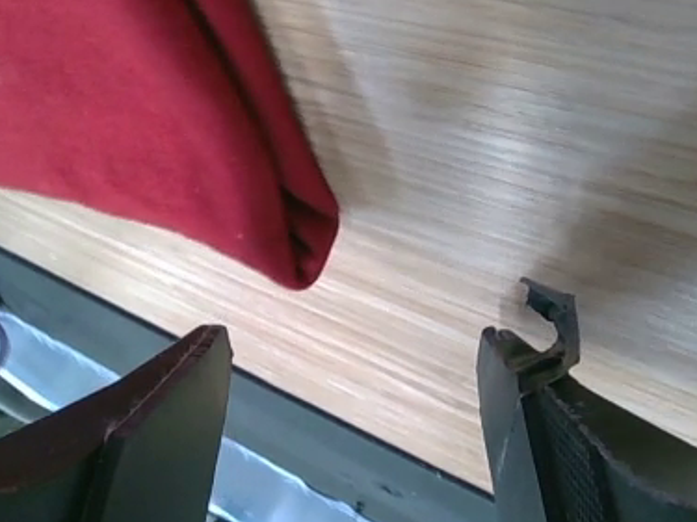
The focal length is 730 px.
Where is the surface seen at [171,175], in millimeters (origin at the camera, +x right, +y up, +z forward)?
(-35, 17, 147)

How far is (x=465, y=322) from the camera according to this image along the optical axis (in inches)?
6.41

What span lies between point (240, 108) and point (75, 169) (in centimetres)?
6.2

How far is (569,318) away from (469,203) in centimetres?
3.1

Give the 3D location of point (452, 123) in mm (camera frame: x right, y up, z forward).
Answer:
(16, 22, 114)

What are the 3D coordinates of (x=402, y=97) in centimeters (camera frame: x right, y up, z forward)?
(0.9, 2.6, 11.6)

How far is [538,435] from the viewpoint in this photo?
99 millimetres

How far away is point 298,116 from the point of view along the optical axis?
0.136m

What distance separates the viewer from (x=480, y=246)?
0.448ft

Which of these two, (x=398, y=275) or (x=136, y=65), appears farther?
(x=398, y=275)

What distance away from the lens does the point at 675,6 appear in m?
0.079

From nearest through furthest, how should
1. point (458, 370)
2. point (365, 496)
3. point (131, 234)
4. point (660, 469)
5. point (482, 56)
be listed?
1. point (660, 469)
2. point (482, 56)
3. point (458, 370)
4. point (131, 234)
5. point (365, 496)

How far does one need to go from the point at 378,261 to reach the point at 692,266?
0.071 metres

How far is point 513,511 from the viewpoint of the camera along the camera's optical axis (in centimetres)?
11.5

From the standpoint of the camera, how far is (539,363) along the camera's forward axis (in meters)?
0.118

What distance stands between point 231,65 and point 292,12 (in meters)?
0.015

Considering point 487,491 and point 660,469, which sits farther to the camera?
point 487,491

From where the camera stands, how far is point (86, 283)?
33.4 cm

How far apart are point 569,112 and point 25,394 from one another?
40.26 inches

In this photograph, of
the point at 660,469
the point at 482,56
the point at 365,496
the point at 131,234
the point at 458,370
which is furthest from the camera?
the point at 365,496

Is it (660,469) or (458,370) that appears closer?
(660,469)

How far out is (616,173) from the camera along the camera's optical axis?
0.103 meters

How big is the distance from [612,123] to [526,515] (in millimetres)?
57
